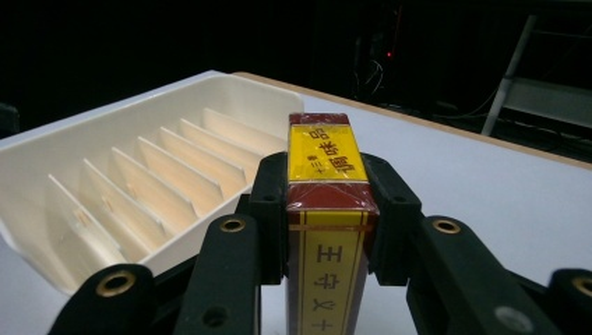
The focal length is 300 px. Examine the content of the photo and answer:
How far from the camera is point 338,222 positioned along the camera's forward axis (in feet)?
0.250

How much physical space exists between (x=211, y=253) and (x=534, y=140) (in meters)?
1.922

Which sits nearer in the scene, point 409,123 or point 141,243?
point 141,243

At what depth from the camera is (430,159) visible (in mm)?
355

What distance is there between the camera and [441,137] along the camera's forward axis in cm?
39.8

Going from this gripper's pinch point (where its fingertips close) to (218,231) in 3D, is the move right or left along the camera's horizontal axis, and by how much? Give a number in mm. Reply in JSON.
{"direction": "left", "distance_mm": 26}

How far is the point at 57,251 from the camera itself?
0.827 ft

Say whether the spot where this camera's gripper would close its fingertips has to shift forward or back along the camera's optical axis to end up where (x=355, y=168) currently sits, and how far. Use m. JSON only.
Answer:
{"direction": "back", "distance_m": 0.025}

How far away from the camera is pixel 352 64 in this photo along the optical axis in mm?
1603

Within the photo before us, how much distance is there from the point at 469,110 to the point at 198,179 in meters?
1.861

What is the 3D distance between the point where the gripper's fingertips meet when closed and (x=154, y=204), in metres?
0.196

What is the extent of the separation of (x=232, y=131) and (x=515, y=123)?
5.456 feet

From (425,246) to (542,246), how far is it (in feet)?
0.850

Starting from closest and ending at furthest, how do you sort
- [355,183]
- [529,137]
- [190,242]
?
[355,183] → [190,242] → [529,137]

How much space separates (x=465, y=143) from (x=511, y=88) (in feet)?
4.169

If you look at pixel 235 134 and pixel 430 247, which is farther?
pixel 235 134

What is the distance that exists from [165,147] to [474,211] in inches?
12.14

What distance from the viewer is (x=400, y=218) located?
74 millimetres

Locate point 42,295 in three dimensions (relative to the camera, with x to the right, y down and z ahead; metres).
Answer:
(-0.189, 0.096, 0.226)

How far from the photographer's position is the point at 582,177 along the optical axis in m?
0.321

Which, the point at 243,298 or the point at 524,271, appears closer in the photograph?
the point at 243,298

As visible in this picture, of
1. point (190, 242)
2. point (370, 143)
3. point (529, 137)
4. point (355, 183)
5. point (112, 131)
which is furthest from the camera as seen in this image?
point (529, 137)

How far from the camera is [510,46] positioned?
1460 mm

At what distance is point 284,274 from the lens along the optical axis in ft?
0.277

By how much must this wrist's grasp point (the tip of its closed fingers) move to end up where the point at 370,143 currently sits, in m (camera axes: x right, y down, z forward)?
(0.087, -0.037, 0.276)

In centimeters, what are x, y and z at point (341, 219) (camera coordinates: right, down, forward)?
(1.1, 1.3, 7.6)

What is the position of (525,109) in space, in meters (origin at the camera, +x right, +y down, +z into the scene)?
(1.040, -0.261, 1.360)
